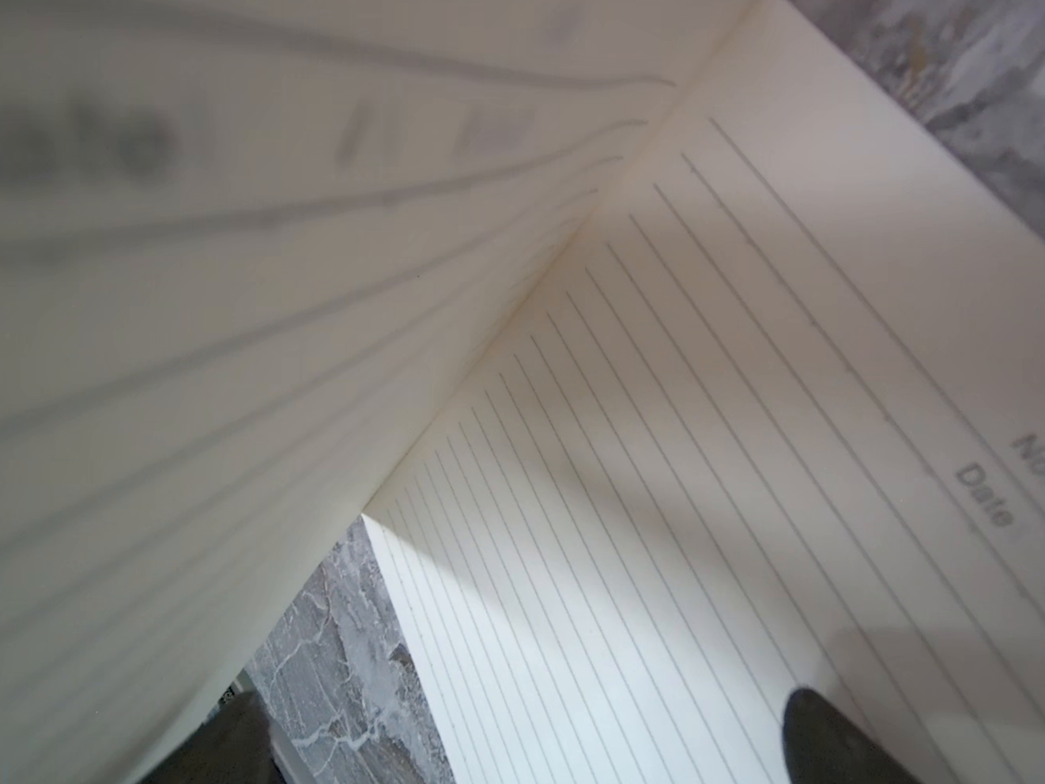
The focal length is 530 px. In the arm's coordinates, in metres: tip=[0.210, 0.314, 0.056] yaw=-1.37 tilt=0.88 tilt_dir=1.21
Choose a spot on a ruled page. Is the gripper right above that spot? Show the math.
Ruled page: pixel (815, 445)
Spot straight below the gripper: (663, 646)
Gap right in the image ≈ 0.032 m
Gap up in the image ≈ 0.047 m
Image right, in the arm's axes = (cos(yaw), sin(yaw)) = (cos(-1.37), sin(-1.37)) = (0.199, -0.980)
Image up, in the arm's axes = (-sin(yaw), cos(yaw)) = (0.980, 0.199)
Move = gap right × image right + gap up × image up = 0.032 × (0.199, -0.980) + 0.047 × (0.980, 0.199) = (0.052, -0.022) m
Goal = tip + move = (0.210, 0.314) + (0.052, -0.022) = (0.262, 0.292) m
Distance to move = √(0.052² + (-0.022)²) = 0.056 m
Lined up (within 0.02 m)? 0.056 ≥ 0.02, so no
